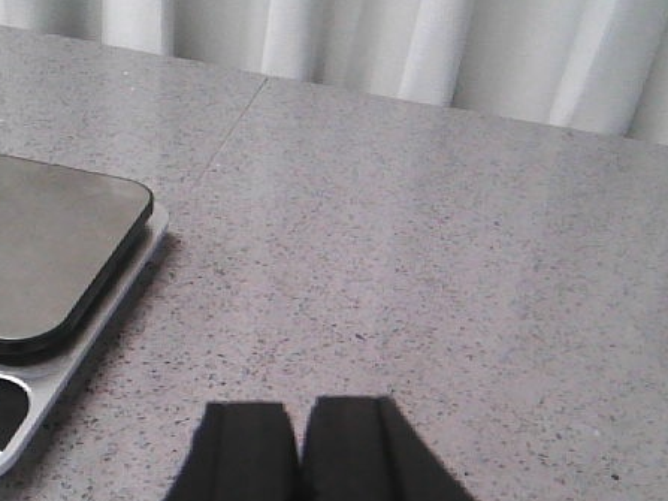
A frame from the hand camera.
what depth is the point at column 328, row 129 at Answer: 59.1 centimeters
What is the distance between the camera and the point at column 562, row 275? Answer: 45.3 centimeters
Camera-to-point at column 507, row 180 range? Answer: 55.8 centimeters
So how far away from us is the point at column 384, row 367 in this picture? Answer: 35.6 centimeters
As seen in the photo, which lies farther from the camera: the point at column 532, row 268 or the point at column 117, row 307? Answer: the point at column 532, row 268
